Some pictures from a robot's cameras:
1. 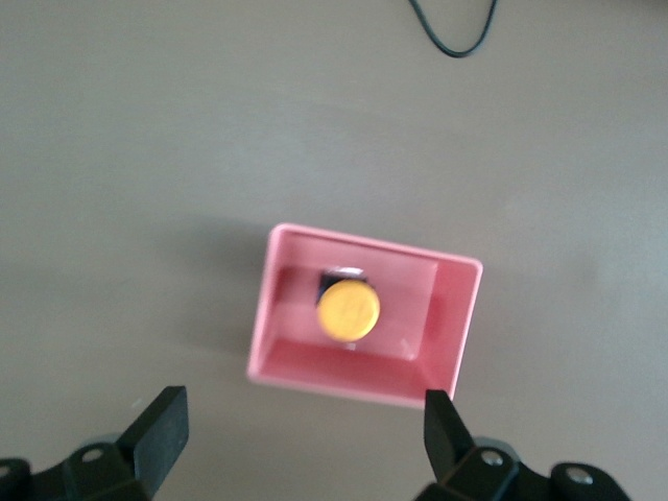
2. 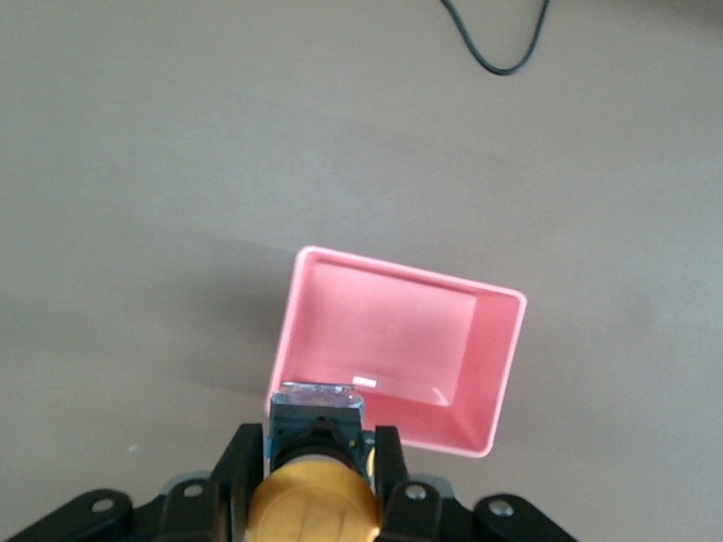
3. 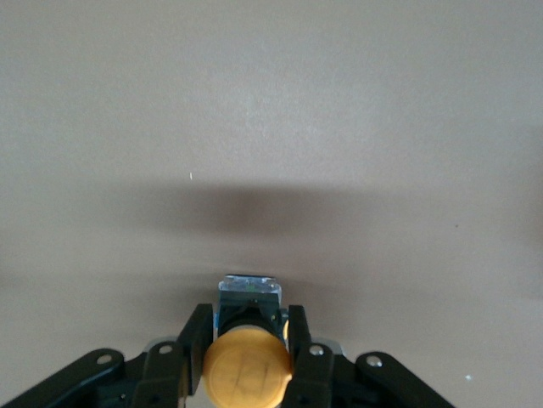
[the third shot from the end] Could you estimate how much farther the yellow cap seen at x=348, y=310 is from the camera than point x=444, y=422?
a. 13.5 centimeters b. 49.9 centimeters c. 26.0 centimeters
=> a
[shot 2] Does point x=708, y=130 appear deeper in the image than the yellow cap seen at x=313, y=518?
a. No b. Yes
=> b
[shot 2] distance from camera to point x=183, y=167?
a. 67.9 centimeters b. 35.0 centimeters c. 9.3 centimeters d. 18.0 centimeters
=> b
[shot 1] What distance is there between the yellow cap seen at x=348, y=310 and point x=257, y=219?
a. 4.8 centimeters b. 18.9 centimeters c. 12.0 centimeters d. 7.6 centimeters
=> c
